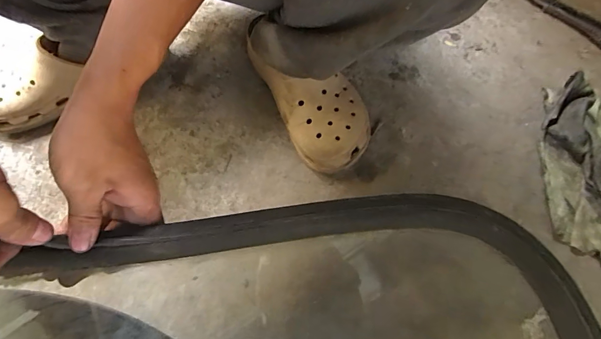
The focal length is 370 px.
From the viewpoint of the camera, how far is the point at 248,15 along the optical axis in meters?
0.599

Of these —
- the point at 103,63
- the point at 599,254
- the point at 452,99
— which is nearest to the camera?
the point at 103,63

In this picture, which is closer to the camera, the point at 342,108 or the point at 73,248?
the point at 73,248

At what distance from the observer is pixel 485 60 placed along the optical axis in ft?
1.933

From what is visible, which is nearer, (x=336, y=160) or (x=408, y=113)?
(x=336, y=160)

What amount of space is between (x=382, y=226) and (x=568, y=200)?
345 mm

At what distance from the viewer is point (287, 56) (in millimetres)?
372

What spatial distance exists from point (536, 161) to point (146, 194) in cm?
48.3

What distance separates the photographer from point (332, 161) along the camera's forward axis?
1.457 feet

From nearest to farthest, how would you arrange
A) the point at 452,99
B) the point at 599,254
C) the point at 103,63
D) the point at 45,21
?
1. the point at 103,63
2. the point at 45,21
3. the point at 599,254
4. the point at 452,99

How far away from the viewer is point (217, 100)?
52.2 cm

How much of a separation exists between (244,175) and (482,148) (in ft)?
1.042

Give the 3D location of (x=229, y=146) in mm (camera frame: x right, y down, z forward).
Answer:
(-94, -31, 487)

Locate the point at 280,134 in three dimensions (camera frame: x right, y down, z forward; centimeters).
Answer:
(-2.8, -4.7, 49.6)

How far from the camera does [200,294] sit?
15.77 inches

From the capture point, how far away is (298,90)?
45.7 cm

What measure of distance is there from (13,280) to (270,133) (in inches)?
12.72

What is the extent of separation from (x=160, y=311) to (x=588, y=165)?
53.3cm

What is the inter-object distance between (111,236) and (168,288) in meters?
0.177

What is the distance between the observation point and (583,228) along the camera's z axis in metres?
0.452

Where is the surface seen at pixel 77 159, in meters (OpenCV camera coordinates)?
(-0.133, -0.006, 0.213)

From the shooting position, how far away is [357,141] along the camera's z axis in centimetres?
45.0

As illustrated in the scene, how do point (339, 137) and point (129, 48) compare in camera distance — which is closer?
point (129, 48)
